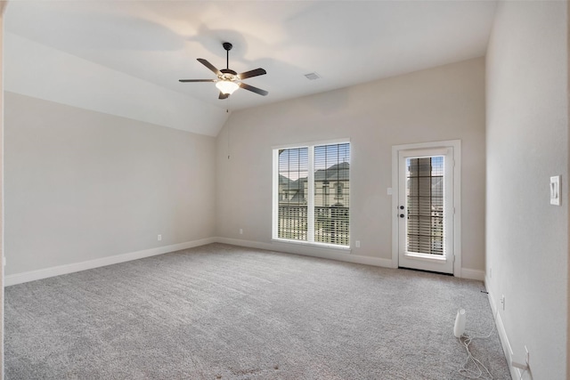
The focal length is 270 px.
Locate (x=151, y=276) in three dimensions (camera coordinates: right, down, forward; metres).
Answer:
(-2.07, 1.34, 4.21)

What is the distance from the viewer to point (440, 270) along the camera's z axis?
13.9 feet

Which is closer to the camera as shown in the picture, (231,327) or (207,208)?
(231,327)

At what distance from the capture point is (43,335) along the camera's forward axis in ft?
8.15

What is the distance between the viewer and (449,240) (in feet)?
13.8

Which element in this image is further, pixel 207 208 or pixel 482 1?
pixel 207 208

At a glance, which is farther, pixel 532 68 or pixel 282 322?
pixel 282 322

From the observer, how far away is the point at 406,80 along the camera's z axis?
450 centimetres

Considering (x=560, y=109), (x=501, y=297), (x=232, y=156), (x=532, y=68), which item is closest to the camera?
(x=560, y=109)

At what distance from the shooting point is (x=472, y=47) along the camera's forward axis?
3.66 metres

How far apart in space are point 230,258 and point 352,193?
2659 millimetres

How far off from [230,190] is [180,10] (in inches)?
170

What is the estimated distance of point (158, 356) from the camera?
218 centimetres

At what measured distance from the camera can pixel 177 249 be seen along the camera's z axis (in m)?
6.05

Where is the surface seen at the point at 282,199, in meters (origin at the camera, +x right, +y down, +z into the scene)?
(-0.05, 0.22, 6.09)

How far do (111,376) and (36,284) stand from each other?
2.95 meters

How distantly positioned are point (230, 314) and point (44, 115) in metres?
4.16

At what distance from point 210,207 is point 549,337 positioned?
6430mm

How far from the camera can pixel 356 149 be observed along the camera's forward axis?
5004mm

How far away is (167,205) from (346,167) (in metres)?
3.86

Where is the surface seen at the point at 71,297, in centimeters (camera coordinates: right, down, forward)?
(-264, 134, 337)

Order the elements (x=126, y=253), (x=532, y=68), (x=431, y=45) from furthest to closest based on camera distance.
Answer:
(x=126, y=253) → (x=431, y=45) → (x=532, y=68)

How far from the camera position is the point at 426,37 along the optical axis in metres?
3.42
